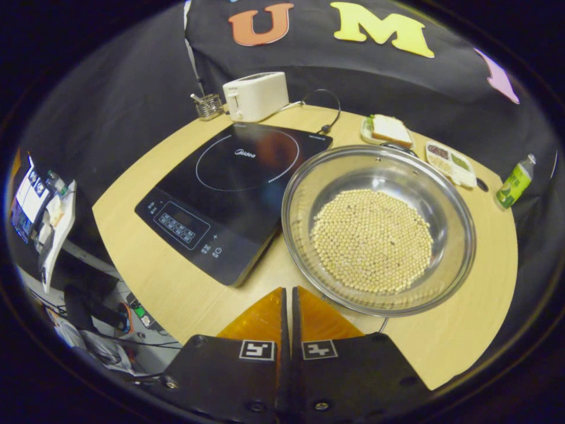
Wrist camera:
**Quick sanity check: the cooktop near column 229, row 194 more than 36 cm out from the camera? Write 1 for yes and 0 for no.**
0

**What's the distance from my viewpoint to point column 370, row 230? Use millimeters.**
About 257 mm.

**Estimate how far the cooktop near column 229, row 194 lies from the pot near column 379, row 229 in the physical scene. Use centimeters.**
Approximately 23.3 cm.

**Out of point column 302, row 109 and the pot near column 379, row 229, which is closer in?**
Going with the pot near column 379, row 229.

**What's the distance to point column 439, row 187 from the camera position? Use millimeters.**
Somewhere near 237 mm.

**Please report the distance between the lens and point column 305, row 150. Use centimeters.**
33.4 cm from the camera.

